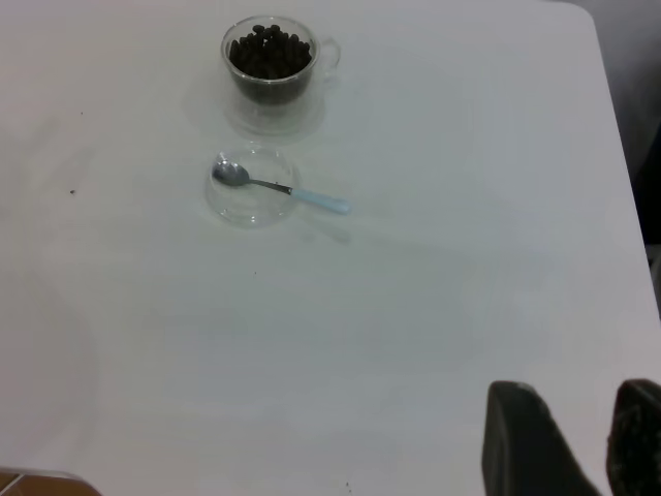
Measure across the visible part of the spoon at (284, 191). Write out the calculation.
Actual size ~ 13.0 cm
Edge pixels: (213, 167), (346, 213)
Size in the image = sqrt((346 - 213)**2 + (213 - 167)**2) = 141 px
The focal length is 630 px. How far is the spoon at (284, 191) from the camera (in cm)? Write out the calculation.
Depth = focal length * actual size / size in the image = 630 * 13.0 / 141 = 58.1 cm
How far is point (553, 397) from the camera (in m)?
0.479
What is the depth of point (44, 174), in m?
0.573
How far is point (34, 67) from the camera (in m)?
0.644
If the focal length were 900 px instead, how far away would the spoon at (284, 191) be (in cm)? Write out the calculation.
Depth = focal length * actual size / size in the image = 900 * 13.0 / 141 = 83.0 cm
